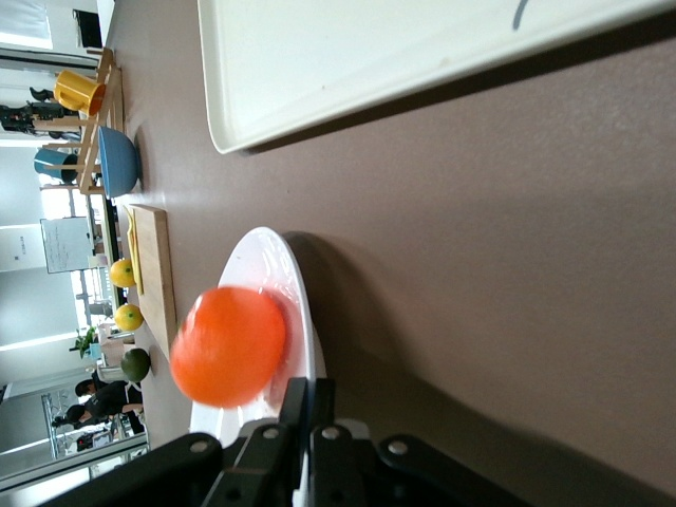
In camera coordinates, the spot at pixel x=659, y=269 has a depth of nine centimetres.
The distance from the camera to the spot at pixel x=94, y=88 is eighty-two centimetres.
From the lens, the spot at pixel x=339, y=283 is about twenty-one centimetres away.
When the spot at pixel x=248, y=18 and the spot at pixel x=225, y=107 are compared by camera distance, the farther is the spot at pixel x=225, y=107.
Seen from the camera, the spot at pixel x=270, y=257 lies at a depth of twenty-five centimetres.
